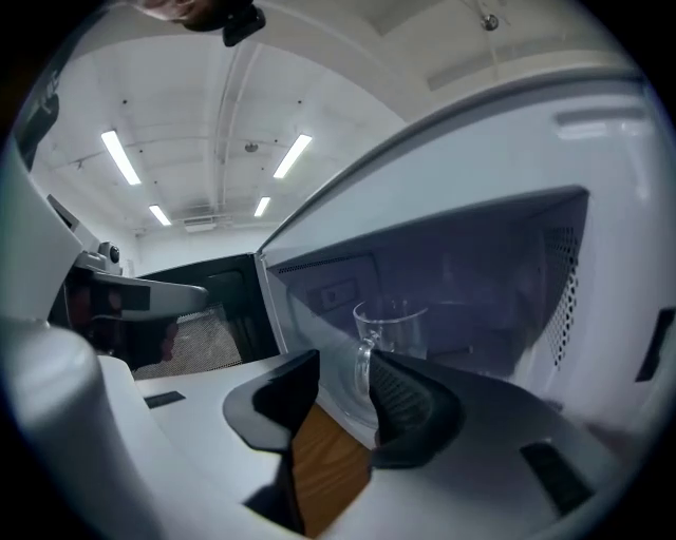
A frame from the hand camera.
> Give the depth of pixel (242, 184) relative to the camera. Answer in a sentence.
The camera sees pixel (242, 184) at a depth of 435.0 cm.
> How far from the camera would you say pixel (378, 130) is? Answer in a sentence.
Along the camera's viewing axis, pixel (378, 130) is 326.5 cm out.
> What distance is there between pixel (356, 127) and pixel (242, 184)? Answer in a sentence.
Pixel (356, 127) and pixel (242, 184) are 385.3 cm apart.
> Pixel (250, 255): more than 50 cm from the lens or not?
no
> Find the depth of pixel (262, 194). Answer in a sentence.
Looking through the camera, pixel (262, 194) is about 545.0 cm away.
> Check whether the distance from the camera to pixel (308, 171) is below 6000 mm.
yes
